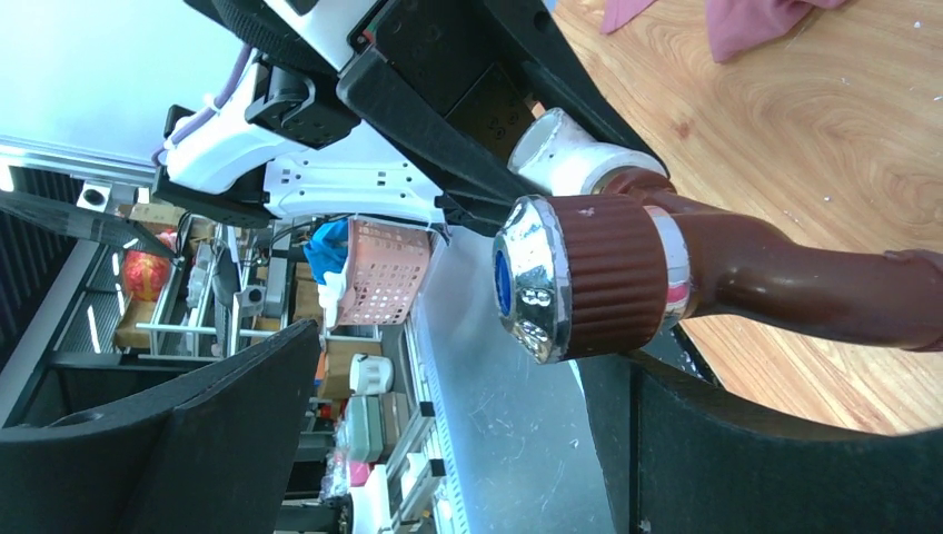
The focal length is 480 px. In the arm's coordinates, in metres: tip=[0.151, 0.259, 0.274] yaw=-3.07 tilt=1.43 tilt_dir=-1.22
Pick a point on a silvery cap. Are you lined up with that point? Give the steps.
Silvery cap: pixel (524, 284)
Where the gripper would land if it went straight down: (889, 383)
Offset right in the image: about 0.053 m (measured in the arm's xy plane; from this camera angle, the point appears left of the landing spot)
Offset up in the image: about -0.004 m
Image right, in the arm's axes = (cos(yaw), sin(yaw)) = (cos(-3.07), sin(-3.07)) = (-0.997, -0.072)
Image up, in the arm's axes = (-sin(yaw), cos(yaw)) = (0.072, -0.997)
Move = offset right * image right + offset up * image up = 0.053 * (-0.997, -0.072) + (-0.004) * (0.072, -0.997) = (-0.053, 0.000) m
Target = tip + move = (0.151, 0.259) + (-0.053, 0.000) = (0.098, 0.259) m
Distance to move = sqrt((-0.053)^2 + 0.000^2) = 0.053 m
Lined up (within 0.02 m)? 0.053 >= 0.02, so no
